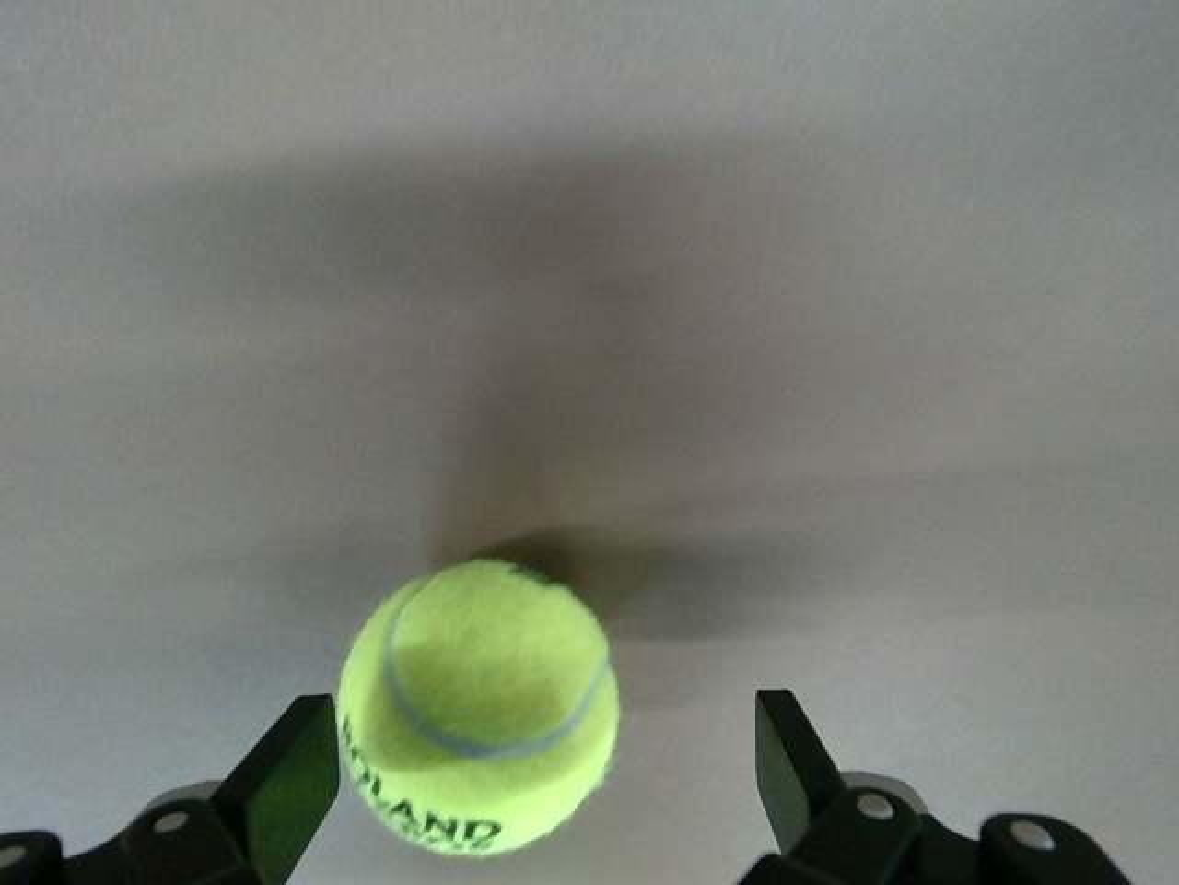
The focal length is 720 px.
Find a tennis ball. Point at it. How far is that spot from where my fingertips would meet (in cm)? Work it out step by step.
Where the fingertips would meet: pixel (547, 705), depth ≈ 16.4 cm
Tennis ball: pixel (476, 705), depth ≈ 14.8 cm
Forward = object depth − fingertip depth = 14.8 − 16.4 = -1.6 cm
Right of the fingertips ≈ -1.4 cm
Down from the fingertips ≈ -0.6 cm
Distance = √(forward² + right² + down²) = √((-1.6)² + (-1.4)² + (-0.6)²) = 2.2 cm
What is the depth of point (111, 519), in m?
0.195
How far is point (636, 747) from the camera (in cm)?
22.0
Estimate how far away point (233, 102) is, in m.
0.142
